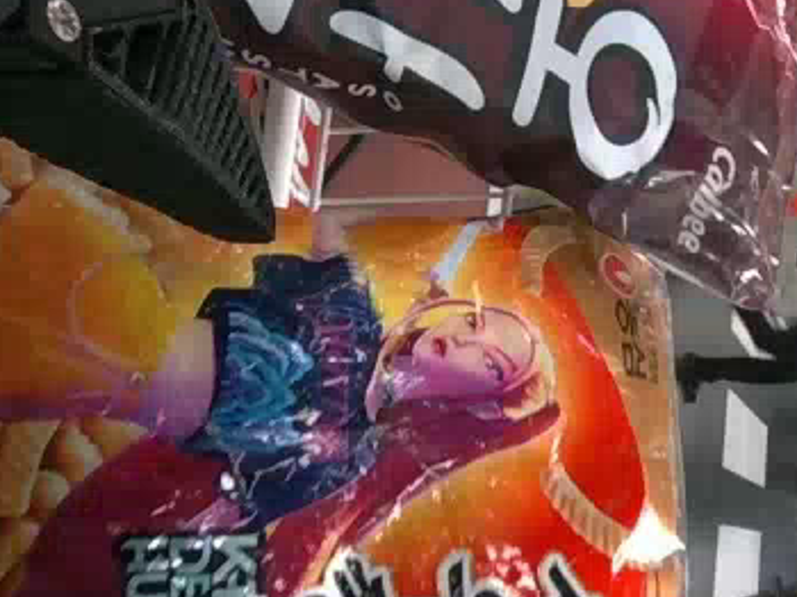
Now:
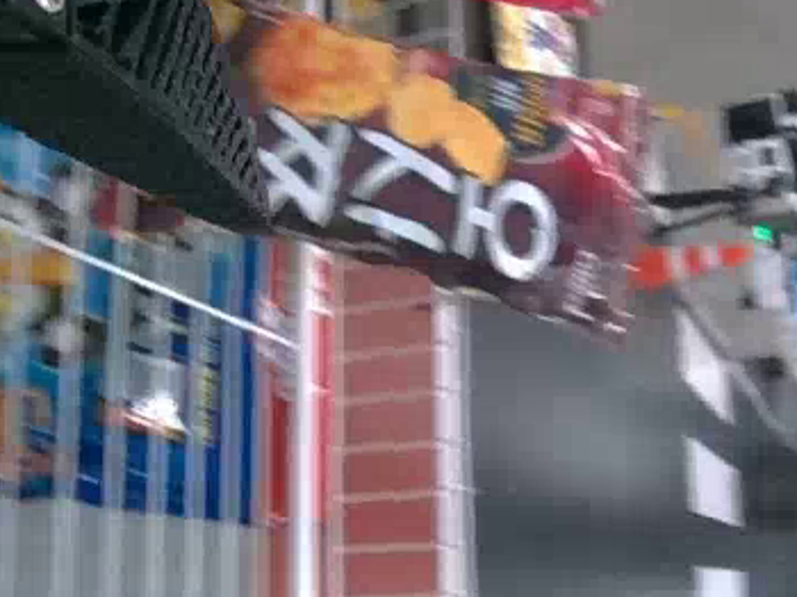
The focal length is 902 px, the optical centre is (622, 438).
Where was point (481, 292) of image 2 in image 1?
[543, 195]
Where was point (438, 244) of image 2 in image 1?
[479, 98]
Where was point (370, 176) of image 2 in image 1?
out of view
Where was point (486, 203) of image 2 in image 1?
[570, 40]
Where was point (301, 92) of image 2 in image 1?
out of view
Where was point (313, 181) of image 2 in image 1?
out of view
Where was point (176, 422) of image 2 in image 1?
hidden
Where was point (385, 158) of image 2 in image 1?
out of view
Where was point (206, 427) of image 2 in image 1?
hidden
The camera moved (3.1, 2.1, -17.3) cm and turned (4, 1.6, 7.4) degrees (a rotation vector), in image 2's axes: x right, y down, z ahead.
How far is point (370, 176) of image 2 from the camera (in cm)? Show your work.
Same point in image 1: out of view, so can't triangulate
Depth ≈ 41.3 cm
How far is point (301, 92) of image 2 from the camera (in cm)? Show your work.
Same point in image 1: out of view, so can't triangulate
Depth ≈ 41.2 cm
